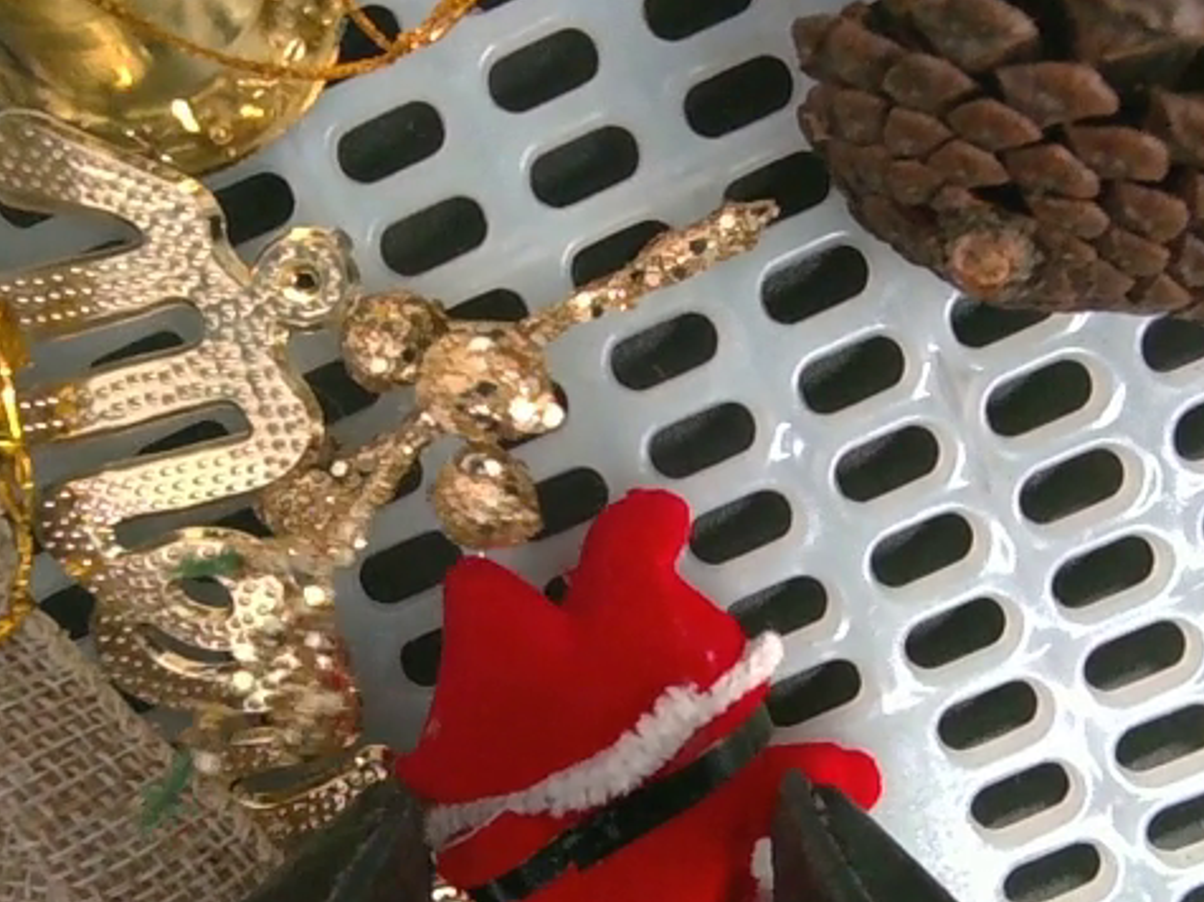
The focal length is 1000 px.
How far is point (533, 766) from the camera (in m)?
0.086
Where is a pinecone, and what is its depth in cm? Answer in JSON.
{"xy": [1106, 82], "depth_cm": 6.1}
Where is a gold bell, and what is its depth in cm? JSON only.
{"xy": [145, 6], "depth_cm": 7.8}
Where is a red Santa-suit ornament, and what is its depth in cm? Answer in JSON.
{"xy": [599, 791], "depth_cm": 8.5}
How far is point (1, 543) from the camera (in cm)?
8.6
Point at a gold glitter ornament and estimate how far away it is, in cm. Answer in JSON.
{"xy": [171, 459], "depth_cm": 9.0}
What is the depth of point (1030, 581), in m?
0.099
